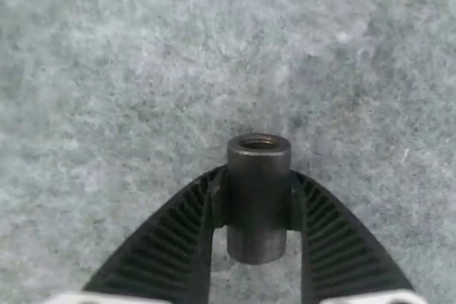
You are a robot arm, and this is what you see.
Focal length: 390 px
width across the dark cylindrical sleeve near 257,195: 2cm
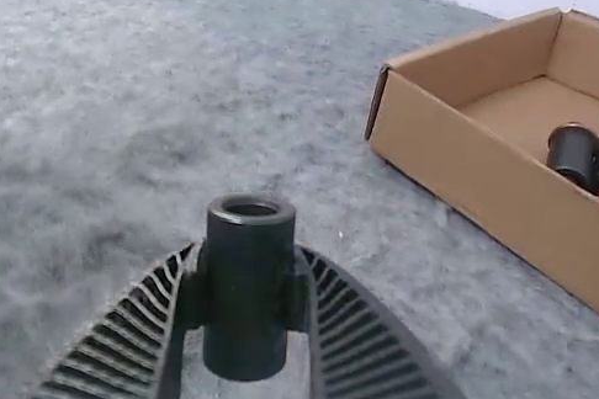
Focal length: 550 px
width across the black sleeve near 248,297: 2cm
